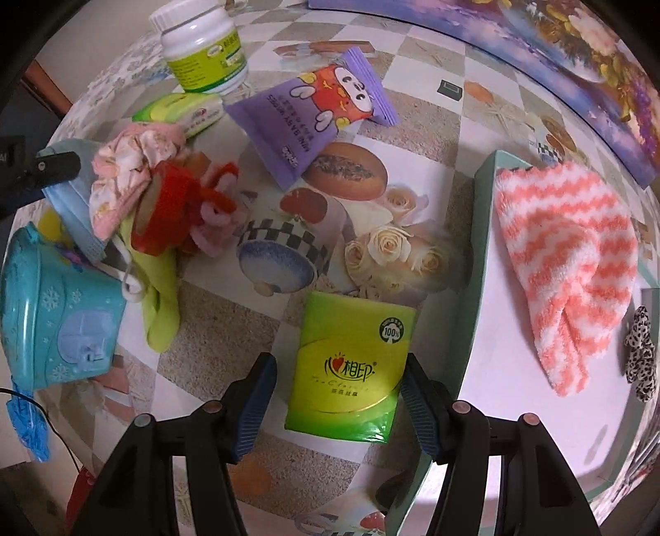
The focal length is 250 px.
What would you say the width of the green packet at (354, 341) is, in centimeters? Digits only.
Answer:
4.3
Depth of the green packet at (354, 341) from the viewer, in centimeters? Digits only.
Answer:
9.9
